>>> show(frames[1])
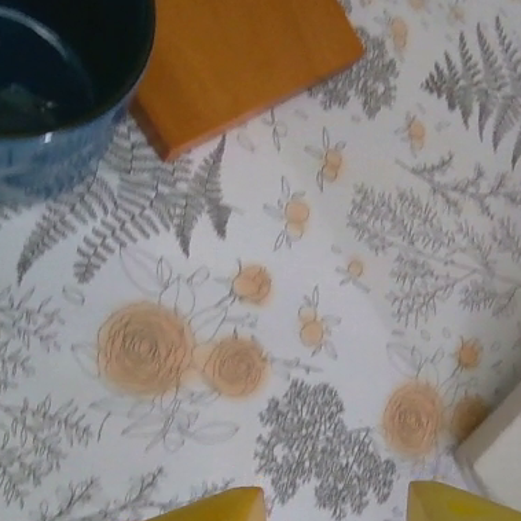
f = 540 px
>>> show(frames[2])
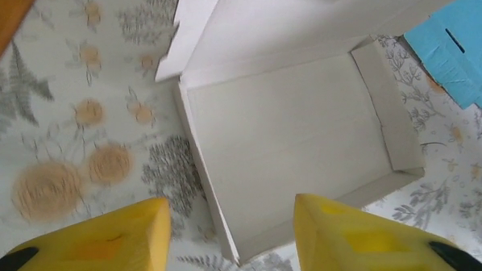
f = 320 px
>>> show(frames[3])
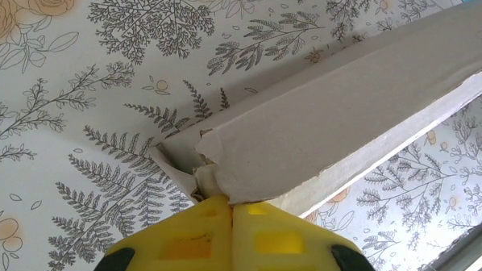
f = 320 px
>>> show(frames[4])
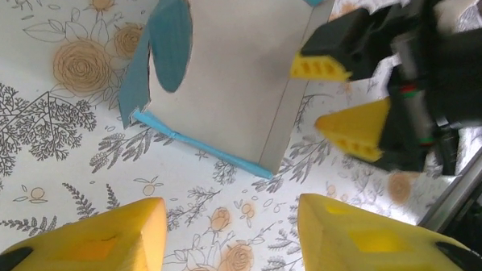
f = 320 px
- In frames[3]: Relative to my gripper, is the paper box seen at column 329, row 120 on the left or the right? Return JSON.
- {"result": "right"}
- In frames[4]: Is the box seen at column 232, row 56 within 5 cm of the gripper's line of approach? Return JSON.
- {"result": true}
